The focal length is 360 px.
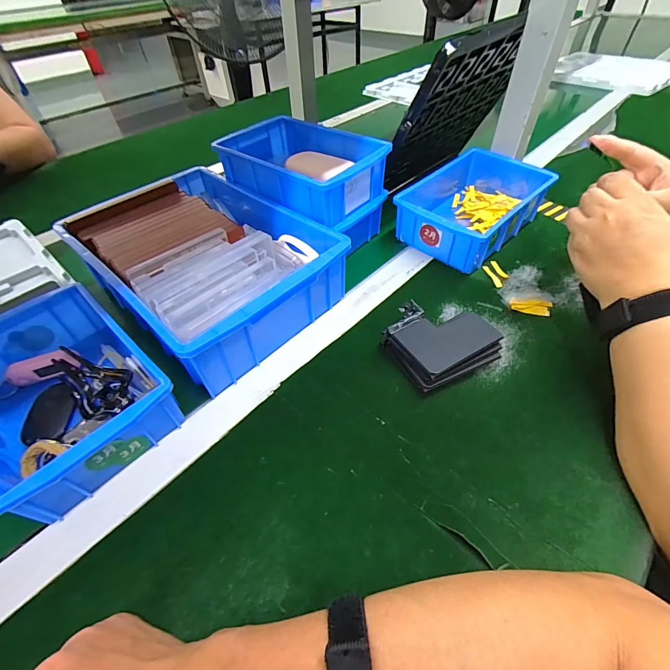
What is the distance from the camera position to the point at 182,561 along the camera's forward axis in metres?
0.256

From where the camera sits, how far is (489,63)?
44.6 centimetres

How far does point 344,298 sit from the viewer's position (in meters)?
0.426

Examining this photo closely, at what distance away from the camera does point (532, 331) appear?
0.384 metres

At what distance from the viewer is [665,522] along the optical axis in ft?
0.800

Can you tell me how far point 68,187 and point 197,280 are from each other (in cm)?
43.4

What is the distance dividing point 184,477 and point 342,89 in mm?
996

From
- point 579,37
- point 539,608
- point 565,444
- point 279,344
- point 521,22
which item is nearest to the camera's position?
point 539,608

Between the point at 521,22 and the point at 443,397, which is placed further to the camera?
the point at 521,22

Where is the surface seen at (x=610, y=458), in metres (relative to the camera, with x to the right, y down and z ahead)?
(0.223, 0.100, 0.288)

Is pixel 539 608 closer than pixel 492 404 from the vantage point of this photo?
Yes

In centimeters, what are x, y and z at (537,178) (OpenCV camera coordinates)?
(28.0, -21.7, 49.2)

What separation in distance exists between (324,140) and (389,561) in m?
0.487

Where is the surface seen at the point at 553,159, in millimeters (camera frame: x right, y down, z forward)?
(397, -318, 645)

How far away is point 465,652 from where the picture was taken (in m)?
0.170

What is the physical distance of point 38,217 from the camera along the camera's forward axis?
0.537 metres

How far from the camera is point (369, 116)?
859 mm

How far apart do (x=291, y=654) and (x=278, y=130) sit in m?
0.564

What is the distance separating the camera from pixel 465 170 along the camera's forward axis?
21.47 inches

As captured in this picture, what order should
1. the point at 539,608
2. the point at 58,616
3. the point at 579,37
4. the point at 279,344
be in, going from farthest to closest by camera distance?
the point at 579,37, the point at 279,344, the point at 58,616, the point at 539,608

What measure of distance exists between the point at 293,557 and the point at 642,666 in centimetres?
19.2

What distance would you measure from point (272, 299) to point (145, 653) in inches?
9.55
